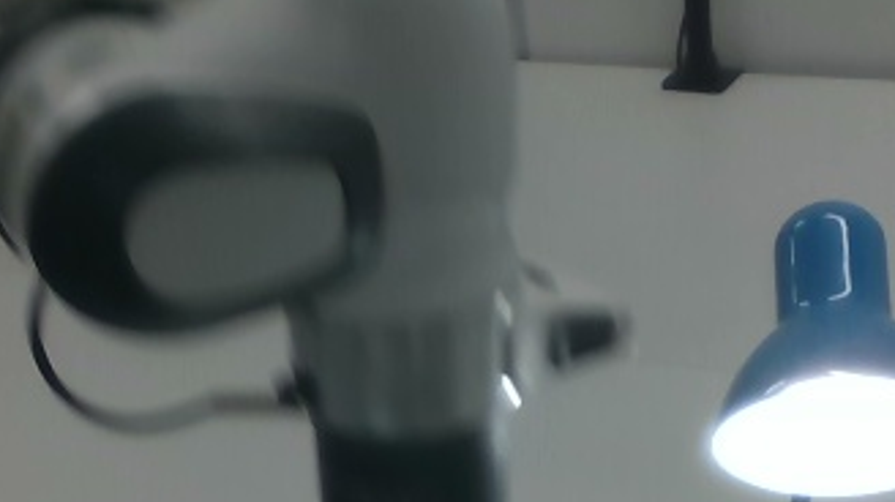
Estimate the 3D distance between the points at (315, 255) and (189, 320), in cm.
4.5
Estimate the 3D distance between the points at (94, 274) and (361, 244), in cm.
8.8
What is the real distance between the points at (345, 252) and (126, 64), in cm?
9.0
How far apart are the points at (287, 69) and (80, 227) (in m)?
0.081
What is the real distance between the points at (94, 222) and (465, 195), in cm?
12.8
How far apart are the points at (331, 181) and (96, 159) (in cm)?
7.3
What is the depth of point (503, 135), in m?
0.567
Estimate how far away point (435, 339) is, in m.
0.576
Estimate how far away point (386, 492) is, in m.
0.611
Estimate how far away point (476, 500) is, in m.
0.623
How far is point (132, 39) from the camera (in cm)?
51.8
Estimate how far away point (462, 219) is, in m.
0.565
